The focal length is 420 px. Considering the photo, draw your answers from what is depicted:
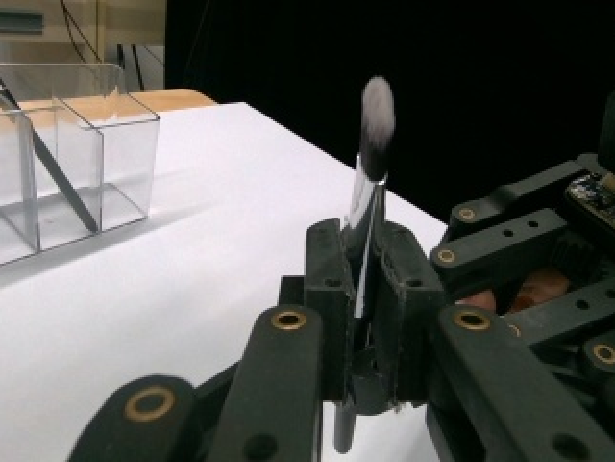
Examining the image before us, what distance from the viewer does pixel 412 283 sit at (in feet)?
0.264

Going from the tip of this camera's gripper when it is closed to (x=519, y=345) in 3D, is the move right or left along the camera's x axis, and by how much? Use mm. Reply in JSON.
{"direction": "right", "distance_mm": 21}

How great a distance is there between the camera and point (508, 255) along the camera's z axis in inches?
5.43

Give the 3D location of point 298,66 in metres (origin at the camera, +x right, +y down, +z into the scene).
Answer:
(-0.023, -0.437, 1.108)

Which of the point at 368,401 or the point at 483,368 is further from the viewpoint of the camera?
the point at 368,401

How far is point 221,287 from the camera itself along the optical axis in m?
0.297

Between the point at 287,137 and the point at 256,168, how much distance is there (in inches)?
4.26

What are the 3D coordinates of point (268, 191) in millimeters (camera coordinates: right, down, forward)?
(-39, -39, 418)

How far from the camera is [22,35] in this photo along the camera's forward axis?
1290 mm

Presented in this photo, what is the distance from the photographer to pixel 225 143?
0.477 m

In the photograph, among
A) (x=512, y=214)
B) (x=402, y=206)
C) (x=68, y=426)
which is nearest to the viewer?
(x=512, y=214)

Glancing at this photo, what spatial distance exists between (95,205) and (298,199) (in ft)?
0.638

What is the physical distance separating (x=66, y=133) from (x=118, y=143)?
3.4 cm

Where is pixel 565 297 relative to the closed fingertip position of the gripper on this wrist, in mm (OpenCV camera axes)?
(61, 11, 2)

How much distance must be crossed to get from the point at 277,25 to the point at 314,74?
176 mm

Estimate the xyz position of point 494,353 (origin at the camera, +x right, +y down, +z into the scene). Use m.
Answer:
(0.028, 0.018, 0.062)

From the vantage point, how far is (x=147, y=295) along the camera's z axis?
272 mm

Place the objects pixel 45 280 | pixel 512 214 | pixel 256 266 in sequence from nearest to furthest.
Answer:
pixel 512 214
pixel 45 280
pixel 256 266

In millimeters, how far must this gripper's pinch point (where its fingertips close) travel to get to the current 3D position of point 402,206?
378

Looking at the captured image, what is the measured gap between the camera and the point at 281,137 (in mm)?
535

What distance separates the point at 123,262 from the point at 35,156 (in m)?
0.087

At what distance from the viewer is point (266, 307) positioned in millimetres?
294

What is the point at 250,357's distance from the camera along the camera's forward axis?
0.062 metres

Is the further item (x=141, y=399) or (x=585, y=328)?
(x=585, y=328)

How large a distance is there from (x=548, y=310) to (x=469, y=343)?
0.063m

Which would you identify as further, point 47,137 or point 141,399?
point 47,137

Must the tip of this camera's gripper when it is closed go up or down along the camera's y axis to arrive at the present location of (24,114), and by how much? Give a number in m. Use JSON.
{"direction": "up", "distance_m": 0.068}
